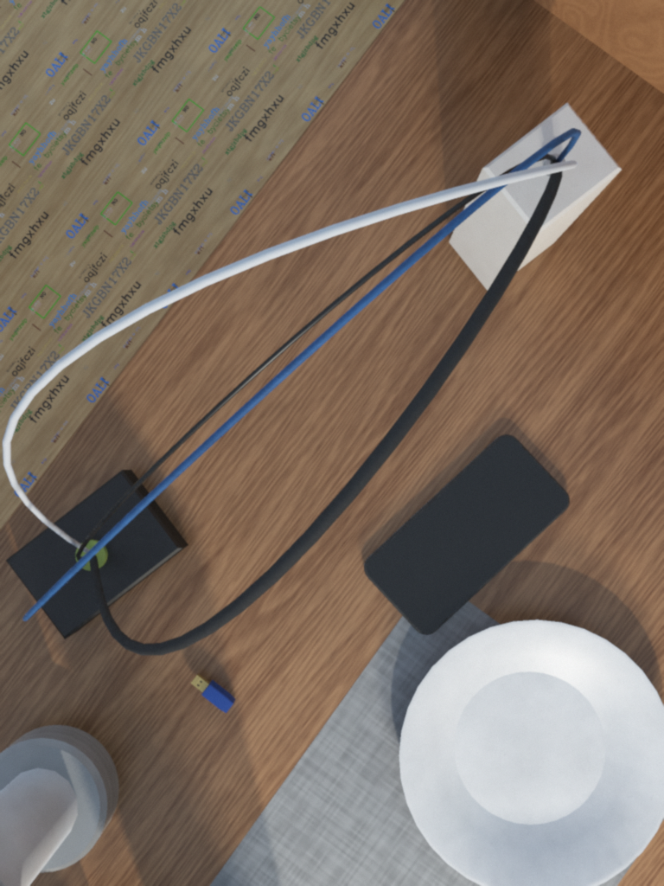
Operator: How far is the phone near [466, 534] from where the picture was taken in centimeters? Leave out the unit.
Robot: 54.9
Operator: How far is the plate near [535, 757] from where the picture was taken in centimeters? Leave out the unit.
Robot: 54.6
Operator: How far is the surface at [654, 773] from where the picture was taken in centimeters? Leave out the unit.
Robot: 52.9
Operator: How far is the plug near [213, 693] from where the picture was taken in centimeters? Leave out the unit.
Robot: 54.5
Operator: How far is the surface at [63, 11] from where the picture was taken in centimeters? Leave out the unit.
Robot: 128.0
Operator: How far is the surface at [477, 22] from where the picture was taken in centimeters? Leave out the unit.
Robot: 57.1
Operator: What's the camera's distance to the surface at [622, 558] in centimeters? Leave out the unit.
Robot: 55.4
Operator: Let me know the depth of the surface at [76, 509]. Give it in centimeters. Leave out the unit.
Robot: 53.7
